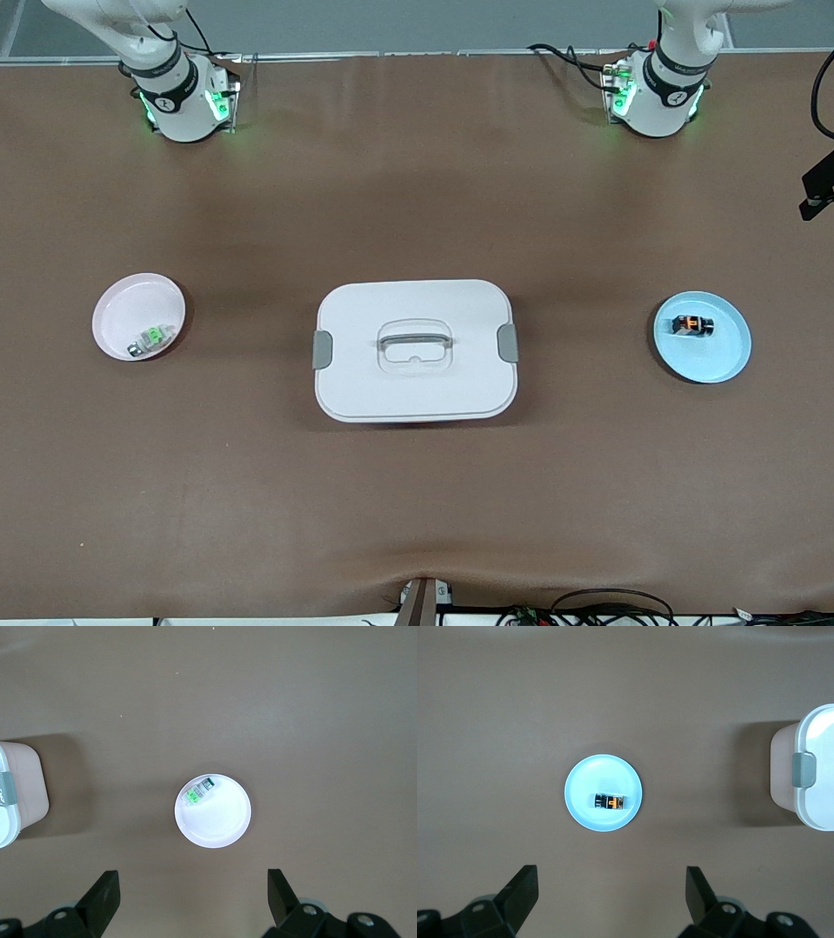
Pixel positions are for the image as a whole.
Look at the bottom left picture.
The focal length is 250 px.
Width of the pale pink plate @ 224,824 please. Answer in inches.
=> 7.3
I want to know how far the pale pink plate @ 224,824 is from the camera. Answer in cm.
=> 62.5
